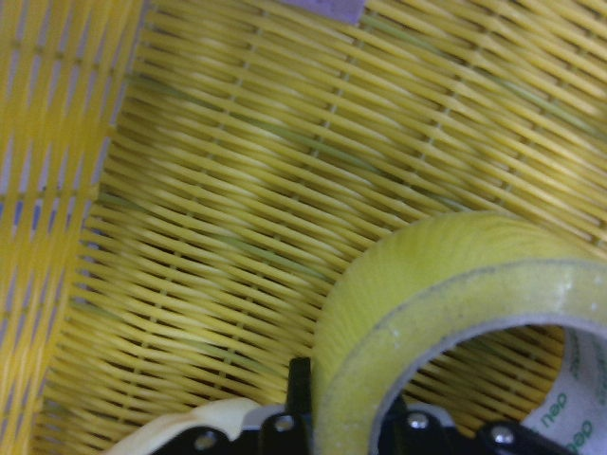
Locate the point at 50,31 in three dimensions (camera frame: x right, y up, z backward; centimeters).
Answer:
(-7.9, 6.1, -13.7)

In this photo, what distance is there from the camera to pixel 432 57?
15.7 cm

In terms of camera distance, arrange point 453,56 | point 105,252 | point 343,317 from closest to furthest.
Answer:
point 343,317, point 453,56, point 105,252

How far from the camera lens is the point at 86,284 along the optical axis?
18.2 centimetres

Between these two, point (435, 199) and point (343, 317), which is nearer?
point (343, 317)

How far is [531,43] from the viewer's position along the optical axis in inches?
6.04

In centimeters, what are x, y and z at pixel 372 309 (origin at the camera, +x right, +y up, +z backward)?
(1.8, -2.2, -11.9)

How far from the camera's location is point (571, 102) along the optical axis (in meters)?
0.158

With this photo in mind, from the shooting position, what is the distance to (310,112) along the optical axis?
0.162 meters

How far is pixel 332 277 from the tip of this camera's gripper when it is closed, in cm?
4.1

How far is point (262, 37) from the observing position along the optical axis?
0.156m

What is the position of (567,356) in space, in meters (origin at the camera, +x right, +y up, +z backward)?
(0.102, -0.051, -0.172)

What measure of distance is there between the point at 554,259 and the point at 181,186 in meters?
0.128

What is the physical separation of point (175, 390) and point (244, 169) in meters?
0.102

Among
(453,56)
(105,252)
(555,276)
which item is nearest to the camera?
(555,276)

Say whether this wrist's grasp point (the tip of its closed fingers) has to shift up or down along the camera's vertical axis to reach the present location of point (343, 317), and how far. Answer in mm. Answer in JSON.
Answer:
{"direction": "up", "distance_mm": 31}

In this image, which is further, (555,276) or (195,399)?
(195,399)

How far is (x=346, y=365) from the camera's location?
0.115 metres

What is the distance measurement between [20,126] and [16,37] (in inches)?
1.06

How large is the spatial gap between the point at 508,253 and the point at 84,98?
14.7 centimetres

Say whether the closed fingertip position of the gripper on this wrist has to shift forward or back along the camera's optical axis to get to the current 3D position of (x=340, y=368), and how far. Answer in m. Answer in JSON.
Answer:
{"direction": "back", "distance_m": 0.044}

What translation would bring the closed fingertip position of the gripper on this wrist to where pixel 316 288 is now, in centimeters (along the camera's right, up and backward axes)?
(-0.7, 3.3, -1.8)

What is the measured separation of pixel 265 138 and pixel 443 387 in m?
0.125

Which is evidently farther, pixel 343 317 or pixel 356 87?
pixel 356 87

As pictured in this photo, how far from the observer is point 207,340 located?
7.29 inches

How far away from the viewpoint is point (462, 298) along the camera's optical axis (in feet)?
0.351

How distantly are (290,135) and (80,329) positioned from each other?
4.77 inches
